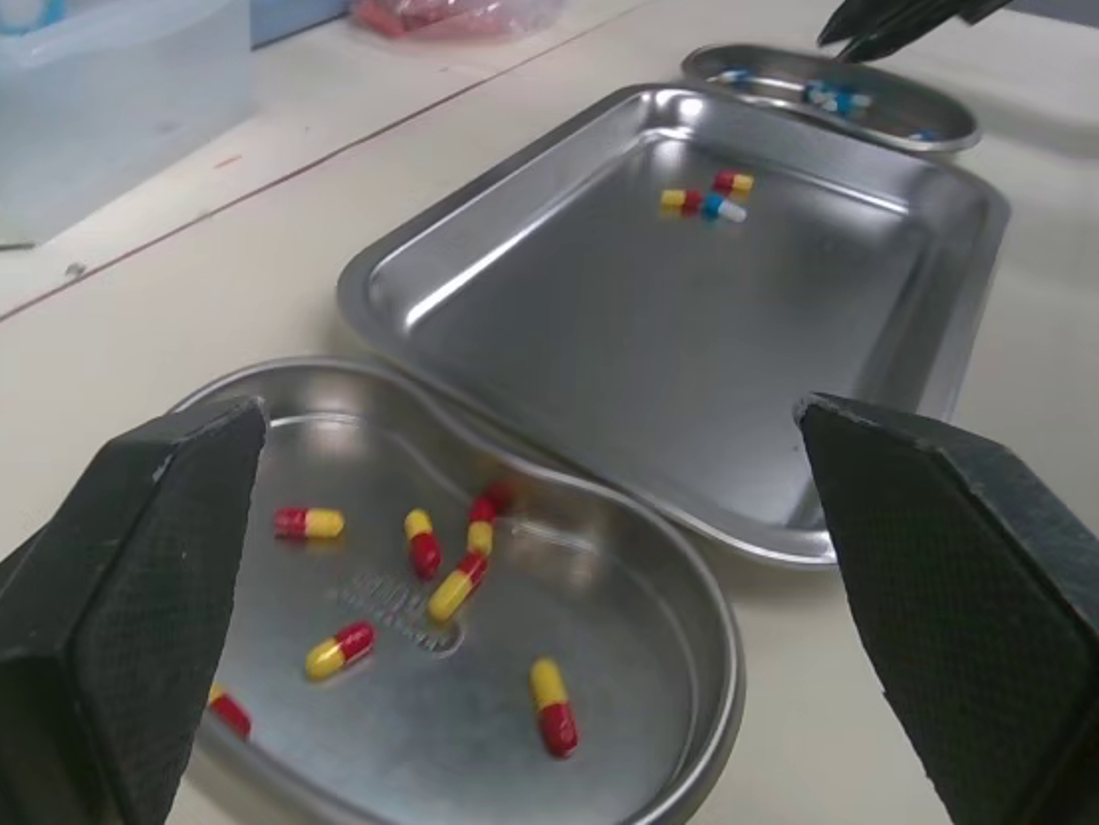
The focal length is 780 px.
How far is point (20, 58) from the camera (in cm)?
28.2
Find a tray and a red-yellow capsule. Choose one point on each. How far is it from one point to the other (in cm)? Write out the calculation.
Tray: at (643, 344), depth: about 30.9 cm
Red-yellow capsule: at (421, 546), depth: about 22.5 cm
Offset across the image: about 10.2 cm
Depth offset = 30.9 - 22.5 = 8.4 cm
Distance = sqrt(offset across the image^2 + depth offset^2) = sqrt(10.2^2 + 8.4^2) = 13.2 cm
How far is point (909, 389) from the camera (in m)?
0.273
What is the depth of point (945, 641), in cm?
7.1
